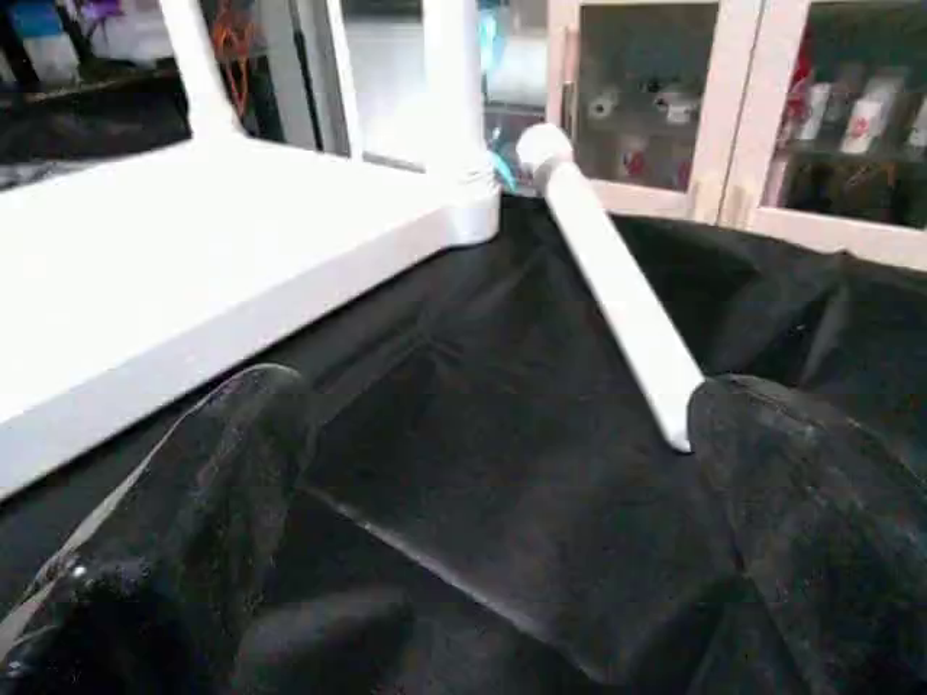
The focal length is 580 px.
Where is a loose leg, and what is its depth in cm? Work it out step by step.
Location: (614, 296)
Endpoints: (595, 297), (642, 272)
Size in pixels = √((642 - 595)² + (297 - 272)²) = 53 px
Real size ≈ 3.0 cm
Depth = focal length × real size / size in pixels = 580 × 3.0 / 53 = 32.8 cm
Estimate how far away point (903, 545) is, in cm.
5.9
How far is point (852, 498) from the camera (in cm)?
6.4
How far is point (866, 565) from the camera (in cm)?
6.1
